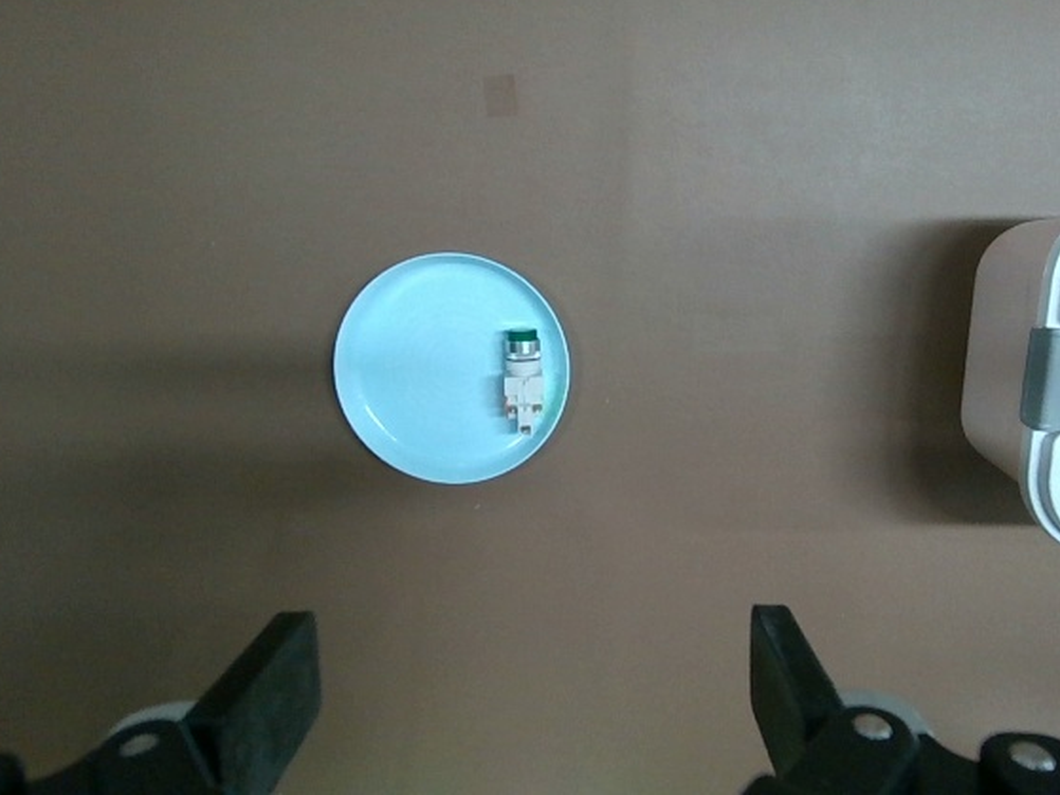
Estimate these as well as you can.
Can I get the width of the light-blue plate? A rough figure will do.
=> Approximately 187 mm.
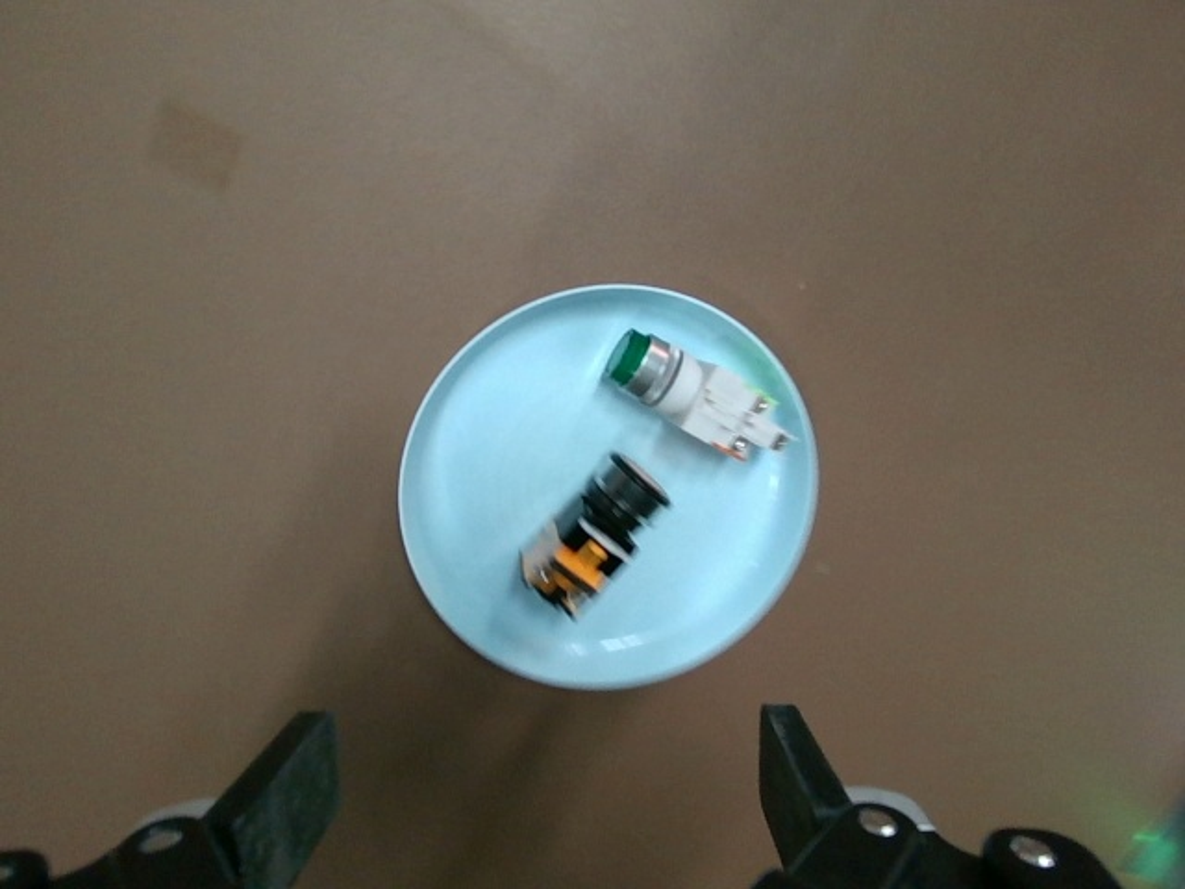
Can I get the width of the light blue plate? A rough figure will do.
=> Approximately 185 mm.
